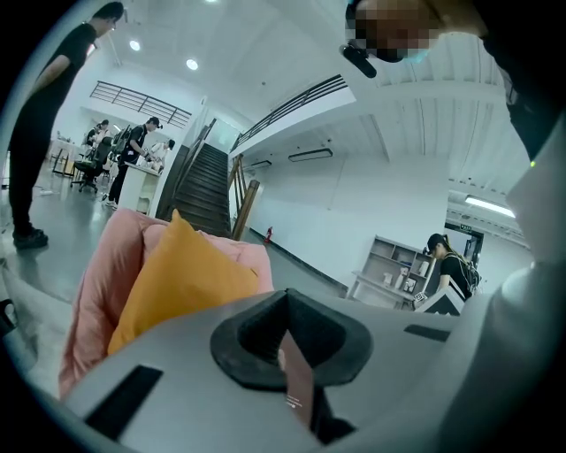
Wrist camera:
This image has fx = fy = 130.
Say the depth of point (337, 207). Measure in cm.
252.3 centimeters
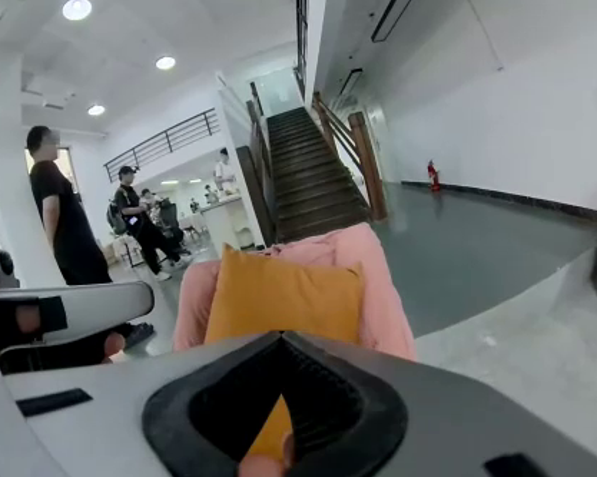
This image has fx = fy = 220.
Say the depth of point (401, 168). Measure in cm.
407.8 centimeters
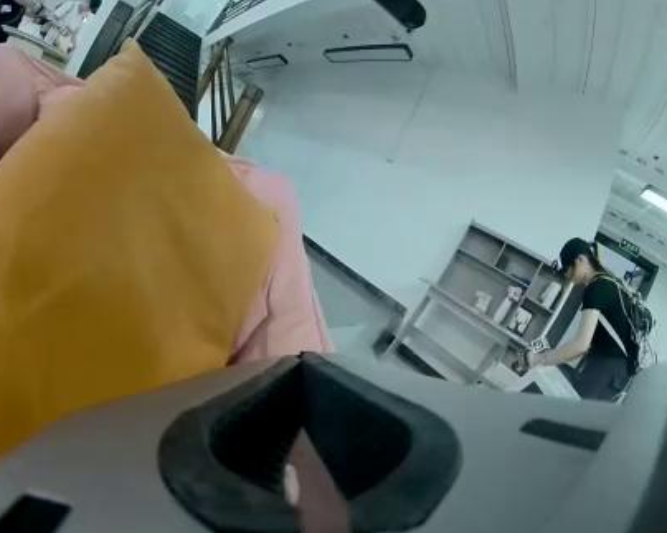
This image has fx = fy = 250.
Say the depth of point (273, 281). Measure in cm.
41.7 centimeters
